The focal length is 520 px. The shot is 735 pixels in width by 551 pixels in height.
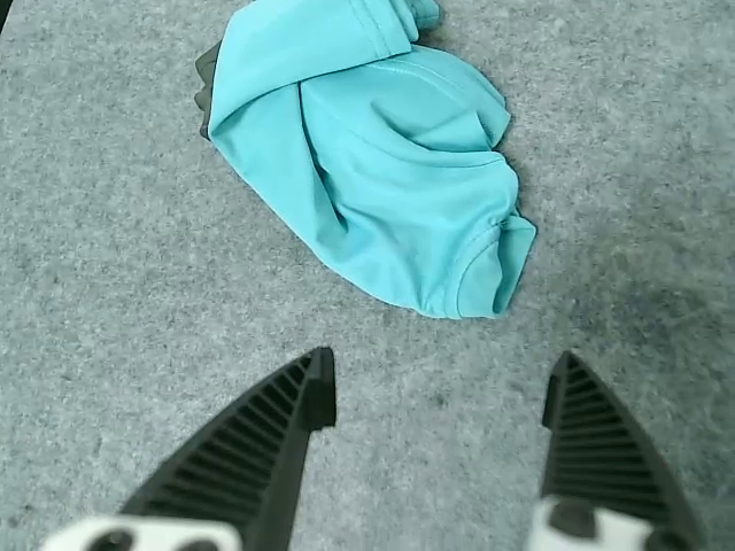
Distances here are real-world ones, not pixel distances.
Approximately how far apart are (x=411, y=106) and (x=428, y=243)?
0.07 meters

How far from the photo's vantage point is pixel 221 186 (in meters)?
0.35

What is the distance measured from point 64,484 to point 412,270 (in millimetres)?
253

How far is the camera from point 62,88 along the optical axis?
406mm

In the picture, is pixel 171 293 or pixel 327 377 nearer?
pixel 327 377

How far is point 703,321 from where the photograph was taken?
0.26 metres

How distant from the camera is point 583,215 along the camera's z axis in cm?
28.5

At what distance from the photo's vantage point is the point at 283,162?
28.9 cm

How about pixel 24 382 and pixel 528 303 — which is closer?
pixel 528 303

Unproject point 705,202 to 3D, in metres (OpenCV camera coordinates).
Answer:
(0.178, -0.038, 0.272)

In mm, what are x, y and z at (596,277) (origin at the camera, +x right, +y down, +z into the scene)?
(122, 1, 275)

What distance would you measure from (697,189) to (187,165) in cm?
31.1

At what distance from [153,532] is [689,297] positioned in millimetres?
271

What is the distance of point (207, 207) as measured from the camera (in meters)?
0.35

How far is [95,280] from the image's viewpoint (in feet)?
1.16

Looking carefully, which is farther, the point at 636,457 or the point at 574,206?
the point at 574,206

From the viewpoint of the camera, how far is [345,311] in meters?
0.30

